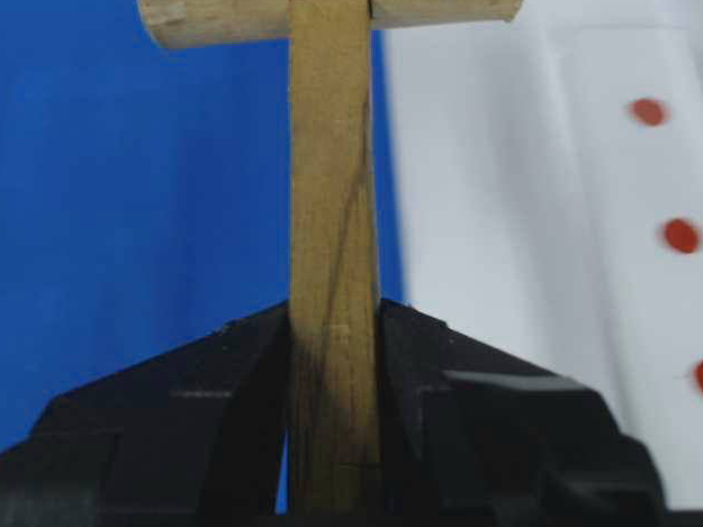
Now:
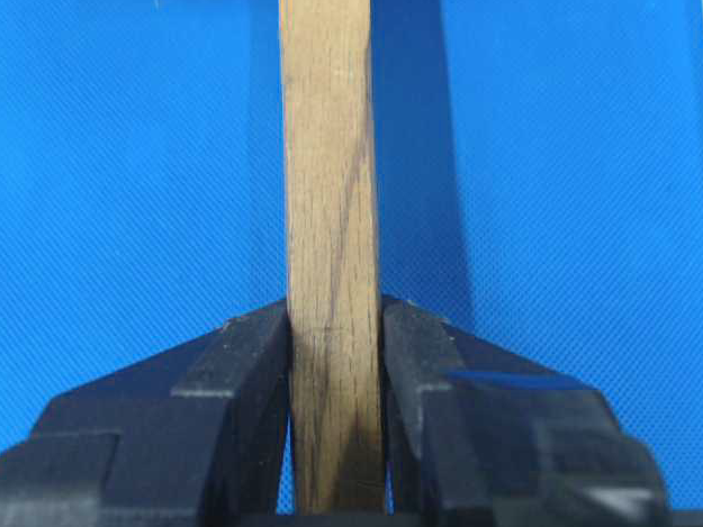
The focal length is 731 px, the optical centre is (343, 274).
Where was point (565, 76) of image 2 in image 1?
hidden
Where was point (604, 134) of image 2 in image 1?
hidden
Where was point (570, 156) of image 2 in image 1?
hidden
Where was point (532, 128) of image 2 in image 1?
hidden
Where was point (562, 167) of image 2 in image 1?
hidden
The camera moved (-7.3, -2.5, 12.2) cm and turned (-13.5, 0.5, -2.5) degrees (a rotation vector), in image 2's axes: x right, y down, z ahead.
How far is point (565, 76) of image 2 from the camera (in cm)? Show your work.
In image 1: hidden, so can't triangulate
Estimated depth ≈ 19.6 cm
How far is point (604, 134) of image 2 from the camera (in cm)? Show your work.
In image 1: hidden, so can't triangulate
Estimated depth ≈ 19.2 cm
